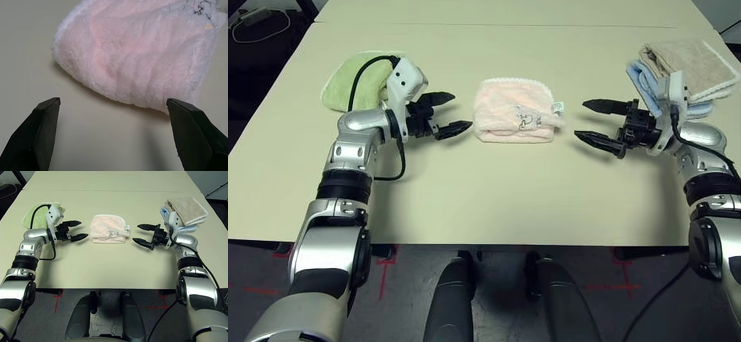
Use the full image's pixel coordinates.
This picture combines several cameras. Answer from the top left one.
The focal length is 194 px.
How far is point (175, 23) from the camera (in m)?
0.17
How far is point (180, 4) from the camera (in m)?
0.19
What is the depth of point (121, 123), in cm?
16.2
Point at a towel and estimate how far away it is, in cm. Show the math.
Pixel: (144, 56)
Edges: (67, 15), (214, 50)
Apparent size = sqrt((214 - 67)^2 + (50 - 15)^2) = 151 px
Real size ≈ 13.3 cm
Distance = focal length * real size / apparent size = 194 * 13.3 / 151 = 17.1 cm
